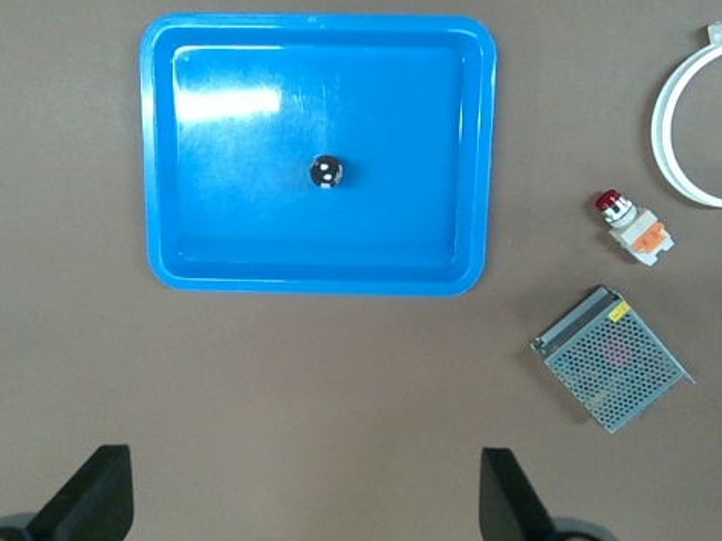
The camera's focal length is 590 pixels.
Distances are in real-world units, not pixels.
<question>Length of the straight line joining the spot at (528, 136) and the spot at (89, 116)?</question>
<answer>My estimate is 43.9 cm.</answer>
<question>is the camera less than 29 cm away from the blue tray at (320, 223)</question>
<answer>No.</answer>
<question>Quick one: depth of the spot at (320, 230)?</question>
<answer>The camera is 60.7 cm from the spot at (320, 230).</answer>
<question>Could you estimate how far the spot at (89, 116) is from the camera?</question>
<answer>I'd say 58.0 cm.</answer>
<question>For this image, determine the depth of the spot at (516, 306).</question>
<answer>I'd estimate 62.6 cm.</answer>
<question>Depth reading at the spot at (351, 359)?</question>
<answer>About 63.6 cm from the camera.</answer>
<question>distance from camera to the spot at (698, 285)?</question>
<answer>Estimated at 62.4 cm.</answer>
